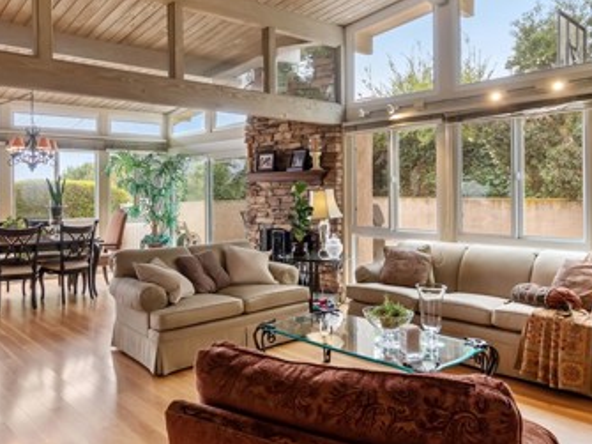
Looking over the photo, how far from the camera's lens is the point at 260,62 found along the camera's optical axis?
603 cm

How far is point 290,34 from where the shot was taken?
565 cm

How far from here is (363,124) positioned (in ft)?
19.2

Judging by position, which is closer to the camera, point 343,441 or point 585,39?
point 343,441

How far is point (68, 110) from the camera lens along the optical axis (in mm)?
7698

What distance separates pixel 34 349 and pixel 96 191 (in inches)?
186

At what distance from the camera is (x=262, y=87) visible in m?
5.72

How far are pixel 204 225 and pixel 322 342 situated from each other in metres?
5.68

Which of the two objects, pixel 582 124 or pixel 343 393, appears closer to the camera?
pixel 343 393

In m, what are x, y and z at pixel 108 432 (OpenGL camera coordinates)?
(-1.06, -1.18, -2.72)

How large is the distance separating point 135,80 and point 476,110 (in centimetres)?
324

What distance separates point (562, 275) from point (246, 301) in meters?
2.47

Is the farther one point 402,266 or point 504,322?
point 402,266

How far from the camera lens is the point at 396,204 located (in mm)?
5810

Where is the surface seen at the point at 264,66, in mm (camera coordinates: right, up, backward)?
(-368, 1708, -5333)

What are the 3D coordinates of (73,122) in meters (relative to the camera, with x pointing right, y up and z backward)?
(-3.73, 1.66, -7.83)

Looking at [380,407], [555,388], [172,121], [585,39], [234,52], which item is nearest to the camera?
[380,407]

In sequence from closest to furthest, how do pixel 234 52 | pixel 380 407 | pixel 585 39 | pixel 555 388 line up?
pixel 380 407
pixel 555 388
pixel 585 39
pixel 234 52

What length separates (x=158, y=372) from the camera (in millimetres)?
3546

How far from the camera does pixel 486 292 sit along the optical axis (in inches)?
178

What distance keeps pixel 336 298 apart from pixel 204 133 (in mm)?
3762

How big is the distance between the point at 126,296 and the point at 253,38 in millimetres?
3658

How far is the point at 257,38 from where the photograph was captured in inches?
235
